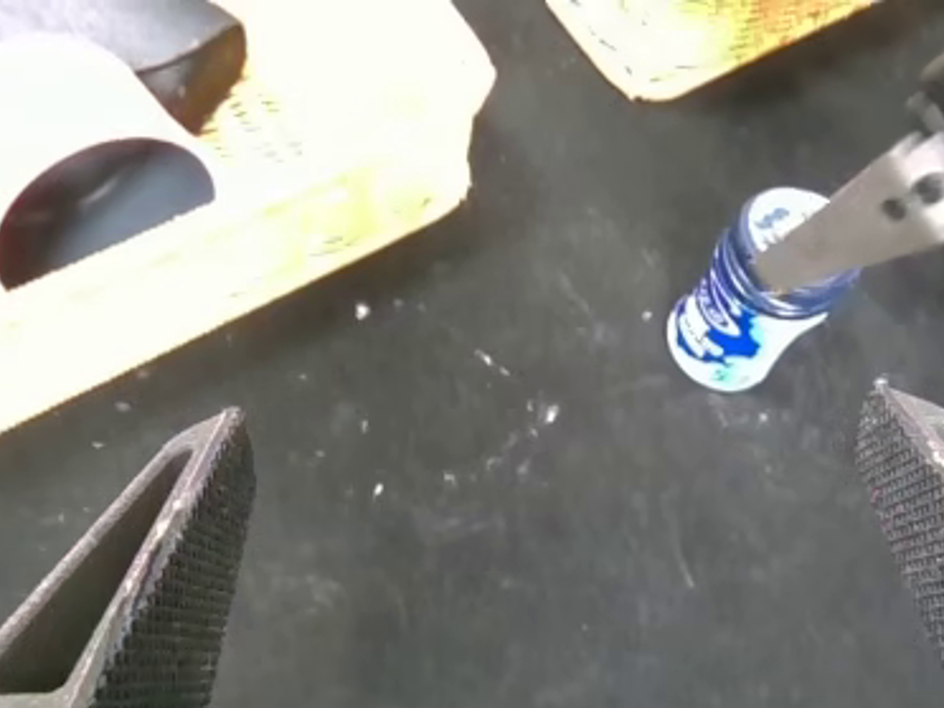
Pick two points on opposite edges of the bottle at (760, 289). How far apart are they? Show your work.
Actual size: about 4.5 cm
Opposite edges: (714, 252), (809, 328)
Size in pixels = sqrt((809 - 714)^2 + (328 - 252)^2) = 122 px
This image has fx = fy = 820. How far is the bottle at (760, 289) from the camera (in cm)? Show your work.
Depth = focal length * actual size / size in pixels = 820 * 4.5 / 122 = 30.2 cm
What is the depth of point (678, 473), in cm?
34.2
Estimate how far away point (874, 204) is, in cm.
22.0
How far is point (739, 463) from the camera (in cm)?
34.7
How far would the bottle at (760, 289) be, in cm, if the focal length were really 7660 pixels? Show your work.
Depth = focal length * actual size / size in pixels = 7660 * 4.5 / 122 = 282.5 cm
